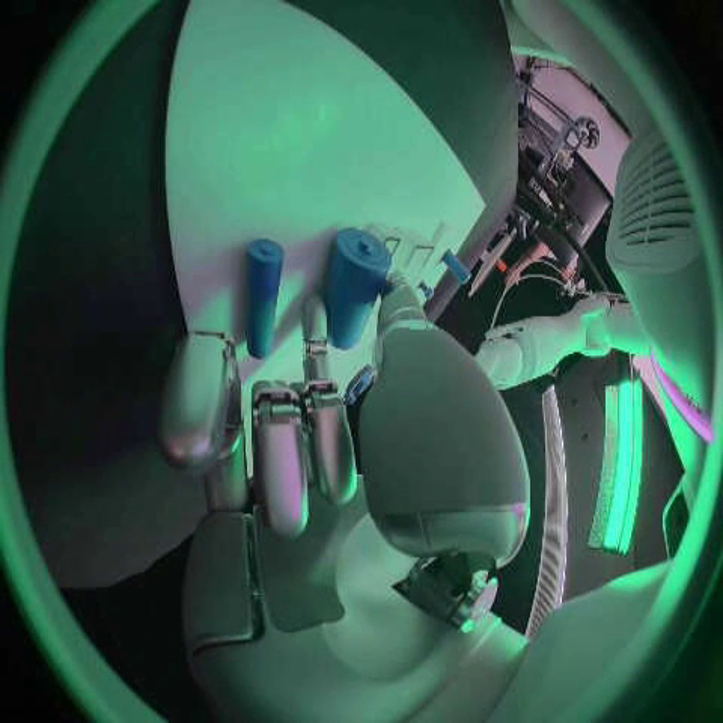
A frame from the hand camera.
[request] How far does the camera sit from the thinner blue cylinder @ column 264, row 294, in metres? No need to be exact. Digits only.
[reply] 0.08
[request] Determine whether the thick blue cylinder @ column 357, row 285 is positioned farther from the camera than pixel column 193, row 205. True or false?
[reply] True
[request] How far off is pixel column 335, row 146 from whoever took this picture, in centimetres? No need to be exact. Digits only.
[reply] 7
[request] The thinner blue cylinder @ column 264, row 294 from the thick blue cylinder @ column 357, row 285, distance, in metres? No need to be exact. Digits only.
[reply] 0.05
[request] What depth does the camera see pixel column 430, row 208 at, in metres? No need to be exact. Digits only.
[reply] 0.15
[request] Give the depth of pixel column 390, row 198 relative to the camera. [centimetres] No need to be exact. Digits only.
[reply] 11
